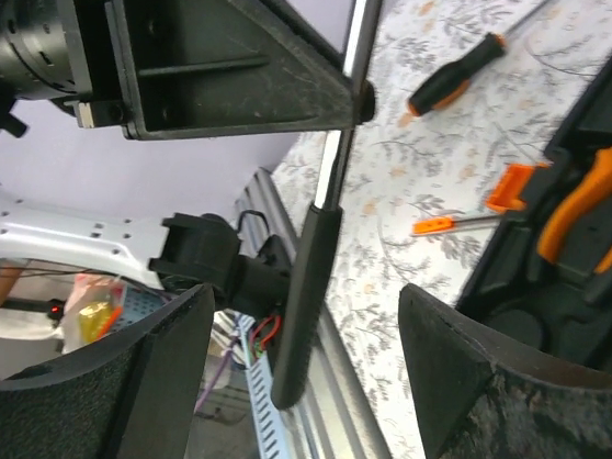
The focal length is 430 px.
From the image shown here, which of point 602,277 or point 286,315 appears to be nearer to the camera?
point 286,315

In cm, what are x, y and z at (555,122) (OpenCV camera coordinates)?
(18.3, -7.8, 31.3)

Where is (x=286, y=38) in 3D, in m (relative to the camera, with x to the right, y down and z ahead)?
(-0.006, -0.061, 0.139)

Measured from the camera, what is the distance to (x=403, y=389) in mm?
319

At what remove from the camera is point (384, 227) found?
417 millimetres

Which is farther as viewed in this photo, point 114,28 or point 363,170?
point 363,170

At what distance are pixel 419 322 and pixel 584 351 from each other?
151mm

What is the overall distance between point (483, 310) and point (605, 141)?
12.5 centimetres

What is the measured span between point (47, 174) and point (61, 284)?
0.610m

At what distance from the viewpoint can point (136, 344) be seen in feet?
0.298

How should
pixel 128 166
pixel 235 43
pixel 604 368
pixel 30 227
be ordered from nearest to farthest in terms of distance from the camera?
pixel 235 43 → pixel 604 368 → pixel 30 227 → pixel 128 166

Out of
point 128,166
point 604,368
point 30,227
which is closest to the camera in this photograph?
point 604,368

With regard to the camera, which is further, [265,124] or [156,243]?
[156,243]

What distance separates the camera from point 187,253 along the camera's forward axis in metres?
0.417

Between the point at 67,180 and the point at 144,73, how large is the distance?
0.613m

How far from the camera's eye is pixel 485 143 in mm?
359

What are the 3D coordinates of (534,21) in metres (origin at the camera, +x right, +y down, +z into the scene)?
(0.199, -0.181, 0.374)

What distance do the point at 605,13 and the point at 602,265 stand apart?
0.705 feet

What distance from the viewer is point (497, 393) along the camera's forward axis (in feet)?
0.235

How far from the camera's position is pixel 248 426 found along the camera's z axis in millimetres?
456

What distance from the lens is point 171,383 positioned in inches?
4.12

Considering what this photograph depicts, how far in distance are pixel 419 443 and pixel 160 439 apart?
0.795 feet

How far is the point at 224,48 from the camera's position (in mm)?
151
